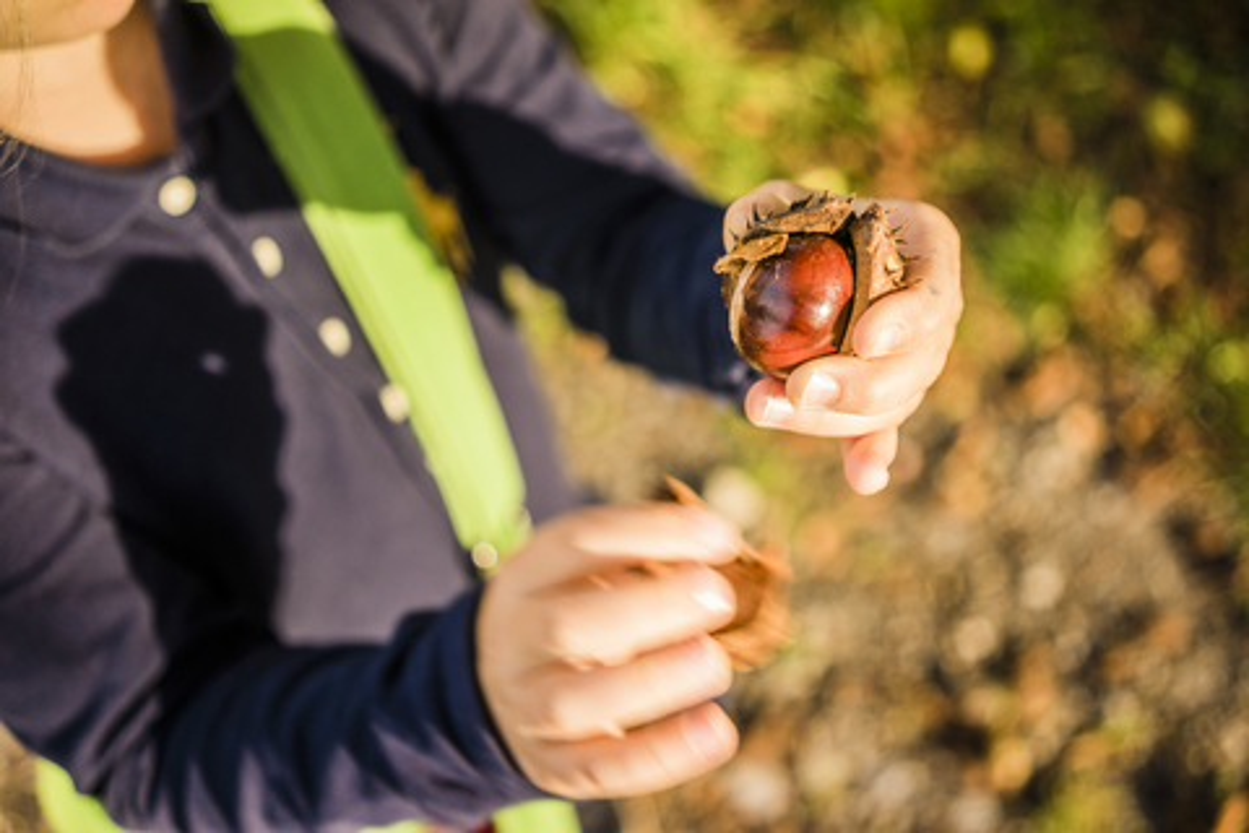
the chestnut husk at (779, 256) depth value ... 20.7 centimeters
camera-to-chestnut at (792, 305) distance ... 20.3 centimeters
estimated width of the chestnut husk at (779, 256) ... 4.3 centimeters
